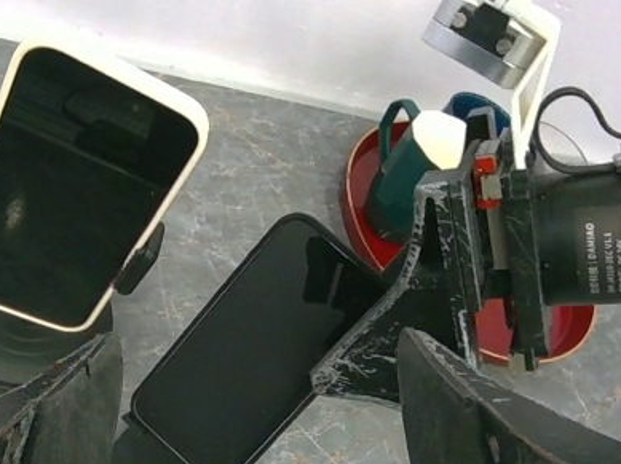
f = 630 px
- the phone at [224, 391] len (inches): 5.9
